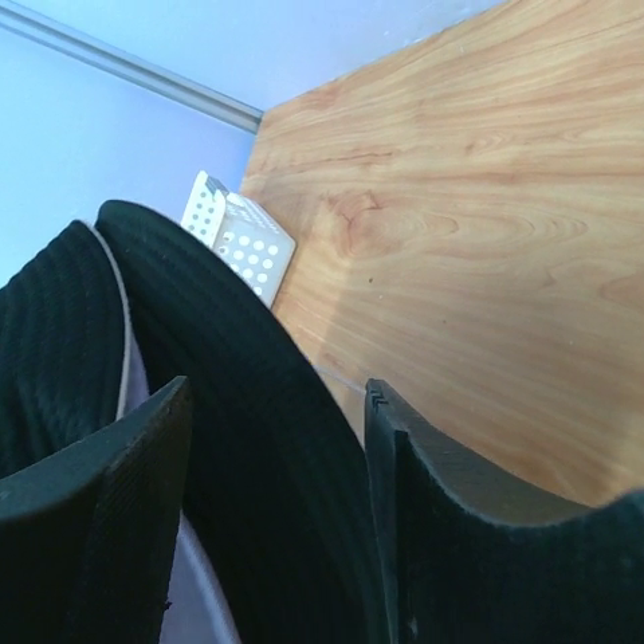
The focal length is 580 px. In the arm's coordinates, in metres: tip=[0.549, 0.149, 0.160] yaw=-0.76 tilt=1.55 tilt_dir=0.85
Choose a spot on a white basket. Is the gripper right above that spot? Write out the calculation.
White basket: at (231, 224)
Where the gripper would land: (633, 497)
Error right in the image ≈ -0.260 m
Error up in the image ≈ 0.346 m
Image right, in the arm's axes = (cos(yaw), sin(yaw)) = (cos(-0.76), sin(-0.76)) = (0.725, -0.689)
Image up, in the arm's axes = (-sin(yaw), cos(yaw)) = (0.689, 0.725)
Move = error right × image right + error up × image up = -0.260 × (0.725, -0.689) + 0.346 × (0.689, 0.725) = (0.050, 0.430) m
Target = tip + move = (0.549, 0.149) + (0.050, 0.430) = (0.599, 0.579) m
Length of the move = √(0.050² + 0.430²) = 0.433 m
Lined up (within 0.02 m)? 0.433 ≥ 0.02, so no
